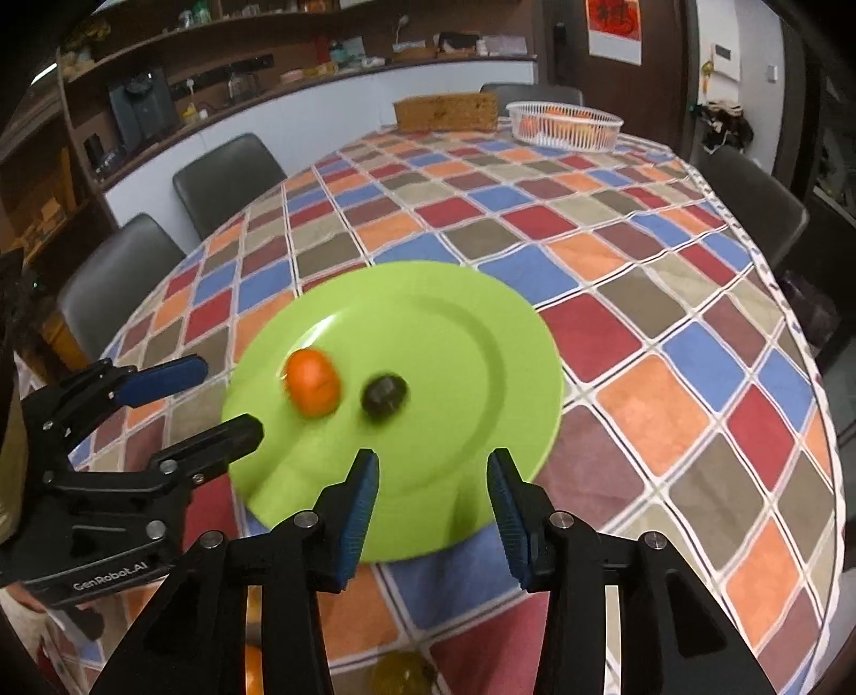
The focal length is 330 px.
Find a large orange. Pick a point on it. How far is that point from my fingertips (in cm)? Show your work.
Where the fingertips would meet: at (436, 459), depth ≈ 12.9 cm
Large orange: at (313, 384), depth ≈ 17.8 cm
Ahead = object depth - fingertip depth = 17.8 - 12.9 = 4.9 cm
Right of the fingertips ≈ -6.9 cm
Down from the fingertips ≈ -2.7 cm
Distance = √(ahead² + right² + down²) = √(4.9² + (-6.9)² + (-2.7)²) = 8.9 cm
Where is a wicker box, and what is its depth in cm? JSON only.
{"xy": [438, 112], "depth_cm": 63.2}
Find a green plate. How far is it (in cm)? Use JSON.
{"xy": [474, 353], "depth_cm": 21.3}
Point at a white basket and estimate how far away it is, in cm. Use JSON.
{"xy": [583, 129], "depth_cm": 48.1}
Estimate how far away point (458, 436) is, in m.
0.179
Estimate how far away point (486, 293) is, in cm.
23.0
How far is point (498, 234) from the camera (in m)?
0.313
